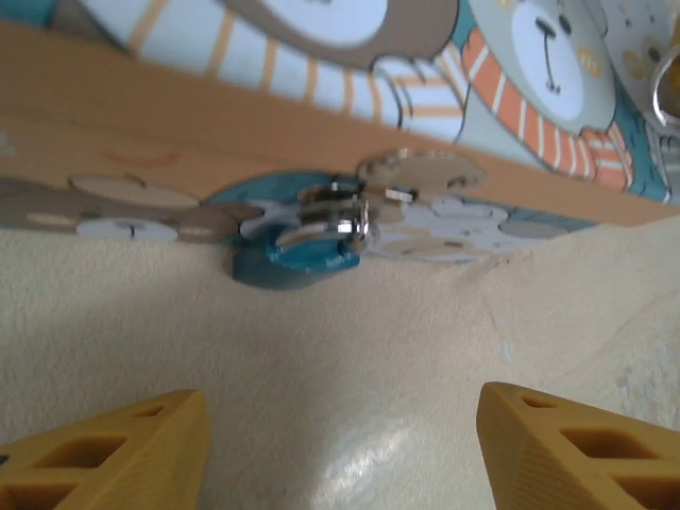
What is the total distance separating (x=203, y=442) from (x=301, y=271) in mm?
43

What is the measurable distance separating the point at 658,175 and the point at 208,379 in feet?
0.361

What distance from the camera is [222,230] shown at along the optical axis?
0.095m

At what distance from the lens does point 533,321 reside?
169 mm

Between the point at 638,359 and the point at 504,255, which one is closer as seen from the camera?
the point at 504,255

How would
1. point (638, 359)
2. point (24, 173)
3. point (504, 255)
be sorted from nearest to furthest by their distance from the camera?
point (24, 173), point (504, 255), point (638, 359)

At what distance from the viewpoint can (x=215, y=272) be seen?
10.9 cm

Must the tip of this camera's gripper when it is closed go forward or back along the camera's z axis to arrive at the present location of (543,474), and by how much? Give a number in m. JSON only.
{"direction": "back", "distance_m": 0.027}

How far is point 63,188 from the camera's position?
6.9cm

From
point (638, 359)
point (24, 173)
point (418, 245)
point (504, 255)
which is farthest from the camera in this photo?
point (638, 359)

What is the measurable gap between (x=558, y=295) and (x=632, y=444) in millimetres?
126

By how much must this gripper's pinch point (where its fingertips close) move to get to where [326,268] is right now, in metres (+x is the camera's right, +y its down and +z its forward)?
(-0.004, -0.032, 0.000)

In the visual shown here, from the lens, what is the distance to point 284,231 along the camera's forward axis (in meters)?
0.087

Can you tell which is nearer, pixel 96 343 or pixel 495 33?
pixel 495 33

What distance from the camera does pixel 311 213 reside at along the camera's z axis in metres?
0.080

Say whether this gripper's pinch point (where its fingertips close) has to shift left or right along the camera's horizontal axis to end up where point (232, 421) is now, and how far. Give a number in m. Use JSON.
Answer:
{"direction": "left", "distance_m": 0.028}

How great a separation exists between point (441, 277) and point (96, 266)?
0.107 metres

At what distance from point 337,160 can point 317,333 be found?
6.8cm

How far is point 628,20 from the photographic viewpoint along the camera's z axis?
9.5cm

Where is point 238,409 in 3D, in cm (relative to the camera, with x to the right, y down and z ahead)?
(-2.5, 3.9, 10.4)

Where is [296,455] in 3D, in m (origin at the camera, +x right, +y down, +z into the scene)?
(-0.010, 0.053, 0.109)

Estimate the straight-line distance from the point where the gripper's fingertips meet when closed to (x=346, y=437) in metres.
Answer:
0.029

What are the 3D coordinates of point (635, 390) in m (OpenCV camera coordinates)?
(0.142, 0.064, 0.196)

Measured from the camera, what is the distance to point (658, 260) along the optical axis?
238mm

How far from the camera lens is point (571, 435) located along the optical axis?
0.069m
